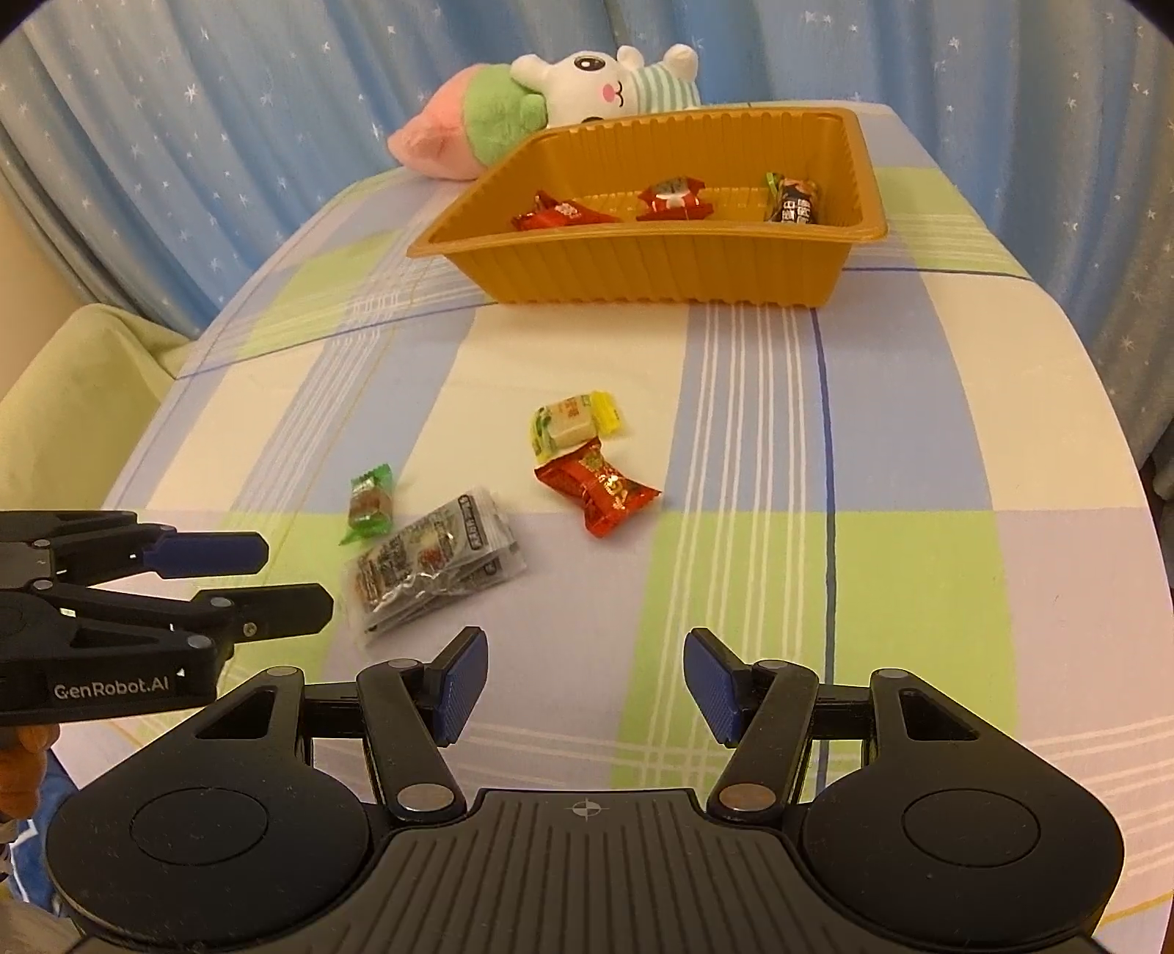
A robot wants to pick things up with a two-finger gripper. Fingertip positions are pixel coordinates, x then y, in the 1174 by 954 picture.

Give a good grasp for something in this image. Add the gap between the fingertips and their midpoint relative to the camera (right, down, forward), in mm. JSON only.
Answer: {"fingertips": [[343, 516], [411, 497]], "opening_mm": 45, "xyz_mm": [-112, -1, 280]}

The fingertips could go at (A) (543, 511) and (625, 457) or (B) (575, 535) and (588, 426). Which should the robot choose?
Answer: A

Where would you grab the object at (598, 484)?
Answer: [[554, 530], [637, 461]]

